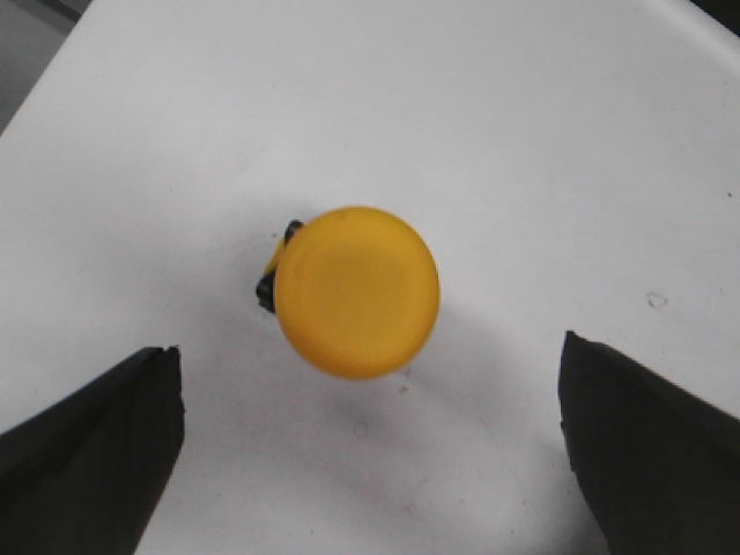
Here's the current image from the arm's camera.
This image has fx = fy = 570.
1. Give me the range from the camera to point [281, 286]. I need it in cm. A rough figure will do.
13 centimeters from the camera.
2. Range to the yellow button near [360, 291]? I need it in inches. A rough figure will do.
It's roughly 5 inches from the lens.
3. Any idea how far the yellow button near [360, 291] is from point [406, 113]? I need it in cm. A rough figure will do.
Around 11 centimeters.
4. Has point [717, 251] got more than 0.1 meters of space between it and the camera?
Yes.
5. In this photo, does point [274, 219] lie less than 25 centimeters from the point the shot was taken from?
Yes.
